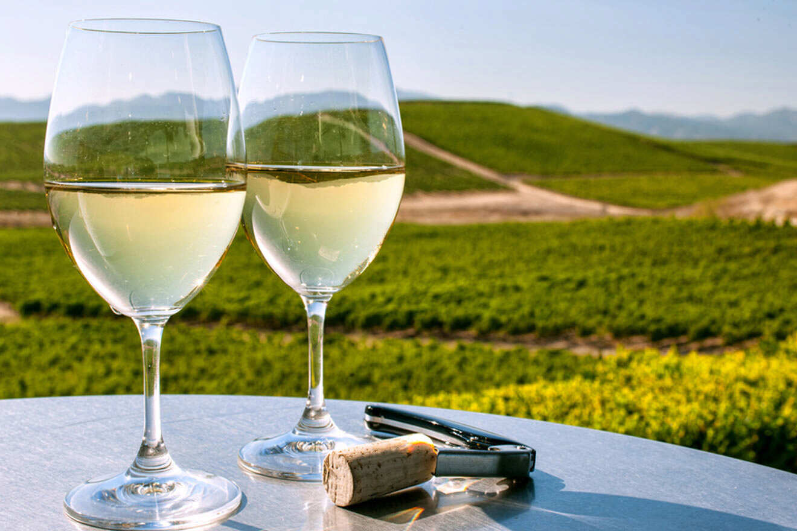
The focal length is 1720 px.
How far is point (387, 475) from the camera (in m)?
0.752
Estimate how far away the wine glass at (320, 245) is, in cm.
80.5
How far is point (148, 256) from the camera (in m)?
0.720
